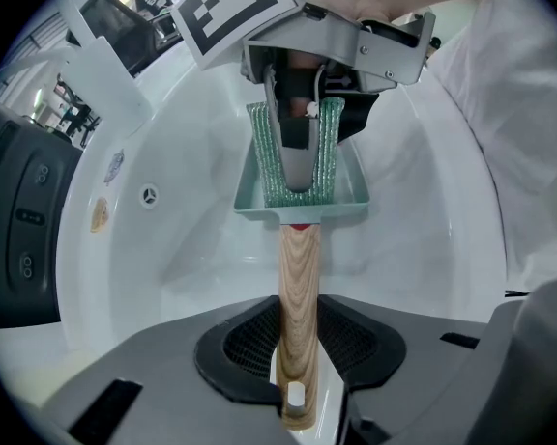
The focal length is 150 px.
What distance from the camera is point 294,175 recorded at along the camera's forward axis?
4.93 inches

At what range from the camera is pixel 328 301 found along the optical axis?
0.300 ft

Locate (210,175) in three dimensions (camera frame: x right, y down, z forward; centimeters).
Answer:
(-11.6, -8.0, 23.4)

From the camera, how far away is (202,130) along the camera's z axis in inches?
8.12

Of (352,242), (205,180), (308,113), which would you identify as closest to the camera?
(308,113)

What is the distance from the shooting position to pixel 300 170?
0.12 m

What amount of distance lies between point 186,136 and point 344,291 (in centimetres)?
30.4

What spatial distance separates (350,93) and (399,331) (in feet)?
0.52

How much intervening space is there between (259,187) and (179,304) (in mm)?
186

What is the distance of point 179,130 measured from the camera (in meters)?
0.17

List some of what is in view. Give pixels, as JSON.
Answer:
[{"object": "pan", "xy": [302, 210]}]

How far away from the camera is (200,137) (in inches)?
8.10

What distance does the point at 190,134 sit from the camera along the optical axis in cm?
18.5

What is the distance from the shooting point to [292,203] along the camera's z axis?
150 mm

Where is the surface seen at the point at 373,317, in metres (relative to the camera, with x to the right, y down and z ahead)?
(0.049, 0.050, 0.059)

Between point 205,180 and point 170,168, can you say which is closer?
point 170,168

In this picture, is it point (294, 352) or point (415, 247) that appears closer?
point (294, 352)

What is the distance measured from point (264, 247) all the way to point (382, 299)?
171 millimetres
